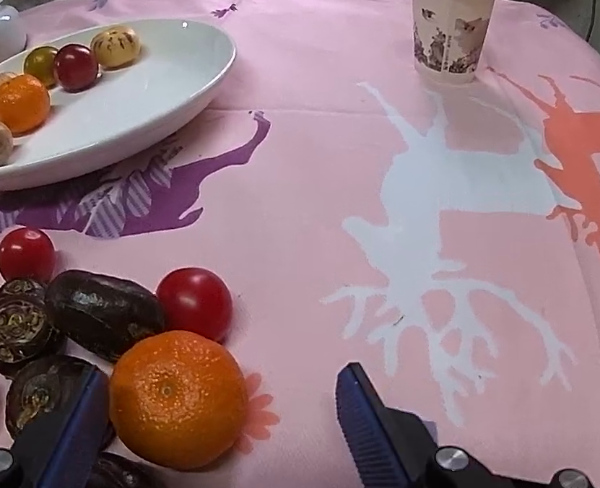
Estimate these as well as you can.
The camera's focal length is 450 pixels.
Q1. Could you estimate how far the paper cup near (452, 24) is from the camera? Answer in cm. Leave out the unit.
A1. 28.4

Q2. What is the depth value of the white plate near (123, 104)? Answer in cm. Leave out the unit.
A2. 30.0

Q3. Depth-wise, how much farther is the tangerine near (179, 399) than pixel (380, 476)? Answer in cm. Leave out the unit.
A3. 3.6

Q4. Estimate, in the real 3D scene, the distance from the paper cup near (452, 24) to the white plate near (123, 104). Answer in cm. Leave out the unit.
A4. 25.1

